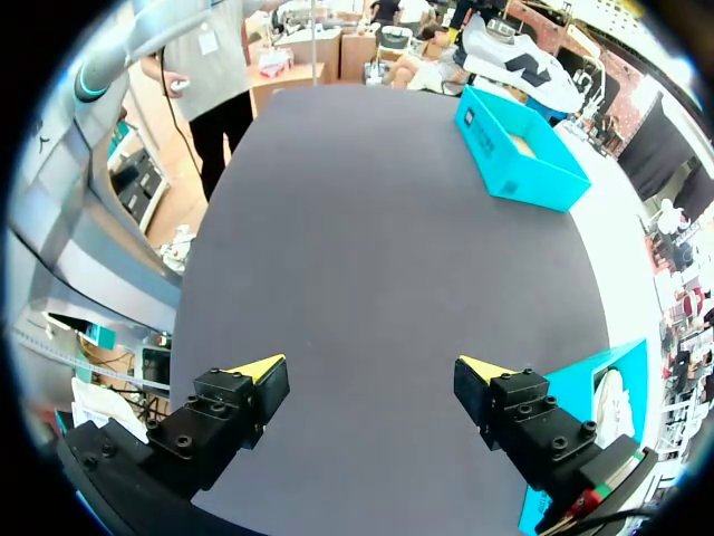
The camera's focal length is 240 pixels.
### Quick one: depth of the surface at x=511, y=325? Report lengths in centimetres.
36.1 centimetres

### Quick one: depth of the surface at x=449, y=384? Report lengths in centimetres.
31.7 centimetres

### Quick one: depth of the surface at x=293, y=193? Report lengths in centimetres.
43.8 centimetres

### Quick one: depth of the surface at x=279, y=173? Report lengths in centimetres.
46.1 centimetres

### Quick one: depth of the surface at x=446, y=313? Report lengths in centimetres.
36.3 centimetres

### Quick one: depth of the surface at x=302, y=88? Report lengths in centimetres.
66.7 centimetres

